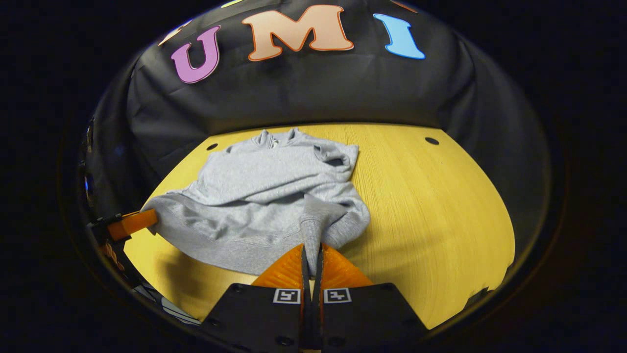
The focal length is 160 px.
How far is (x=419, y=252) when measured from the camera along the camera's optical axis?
18.5 cm

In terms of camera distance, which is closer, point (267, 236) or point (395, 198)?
point (267, 236)

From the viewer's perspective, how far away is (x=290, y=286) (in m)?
0.076

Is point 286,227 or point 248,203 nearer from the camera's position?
point 286,227

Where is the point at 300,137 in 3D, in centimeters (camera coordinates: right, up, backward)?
(-4.1, 14.7, -45.0)

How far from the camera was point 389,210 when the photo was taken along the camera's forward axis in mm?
258

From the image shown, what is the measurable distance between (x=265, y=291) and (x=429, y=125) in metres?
0.756

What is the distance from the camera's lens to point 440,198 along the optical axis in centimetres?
25.4

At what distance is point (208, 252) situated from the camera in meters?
0.194

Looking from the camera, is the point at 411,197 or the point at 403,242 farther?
the point at 411,197

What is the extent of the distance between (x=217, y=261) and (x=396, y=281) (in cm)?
27.6

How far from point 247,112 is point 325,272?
0.650m

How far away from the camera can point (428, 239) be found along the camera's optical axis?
0.645 ft

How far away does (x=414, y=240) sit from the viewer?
0.666 ft

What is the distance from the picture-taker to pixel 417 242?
0.652 feet

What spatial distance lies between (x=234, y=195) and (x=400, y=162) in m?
0.396

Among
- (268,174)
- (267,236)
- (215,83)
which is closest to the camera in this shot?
(267,236)

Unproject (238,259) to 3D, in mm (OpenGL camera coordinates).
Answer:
(-114, -135, -190)

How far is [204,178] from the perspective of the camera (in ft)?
1.041

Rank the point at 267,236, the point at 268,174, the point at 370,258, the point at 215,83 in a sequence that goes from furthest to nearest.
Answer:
the point at 215,83 → the point at 268,174 → the point at 267,236 → the point at 370,258

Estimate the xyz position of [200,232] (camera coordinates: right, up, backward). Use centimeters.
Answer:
(-20.9, -10.8, -21.8)

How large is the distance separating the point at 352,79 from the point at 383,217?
0.503 m

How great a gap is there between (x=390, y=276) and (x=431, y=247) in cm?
9.2
